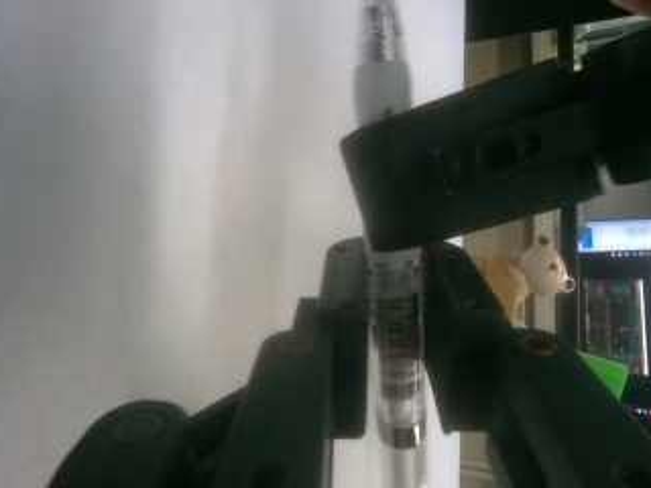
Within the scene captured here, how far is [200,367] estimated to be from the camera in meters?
0.14

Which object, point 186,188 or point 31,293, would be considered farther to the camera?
point 186,188

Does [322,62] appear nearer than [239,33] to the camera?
No

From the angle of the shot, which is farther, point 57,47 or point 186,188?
point 186,188

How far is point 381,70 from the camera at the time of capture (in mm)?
80

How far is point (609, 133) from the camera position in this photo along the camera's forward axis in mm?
63

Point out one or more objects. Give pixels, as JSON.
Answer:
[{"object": "clear barrel", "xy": [395, 336]}]

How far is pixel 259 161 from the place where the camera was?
16.3 cm

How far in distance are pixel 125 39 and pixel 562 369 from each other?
0.12 m

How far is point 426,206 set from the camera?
0.204ft

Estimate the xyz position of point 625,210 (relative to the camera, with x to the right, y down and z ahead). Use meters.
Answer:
(2.326, -0.261, 3.271)

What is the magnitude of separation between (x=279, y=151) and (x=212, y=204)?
44 mm

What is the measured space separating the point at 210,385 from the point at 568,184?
4.58 inches

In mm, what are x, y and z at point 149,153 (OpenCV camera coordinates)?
(-47, -24, 121)

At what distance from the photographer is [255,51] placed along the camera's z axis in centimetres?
16.1

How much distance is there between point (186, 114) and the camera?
0.434 feet

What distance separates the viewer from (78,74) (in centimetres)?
10.4

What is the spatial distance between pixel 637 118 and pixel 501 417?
0.163ft
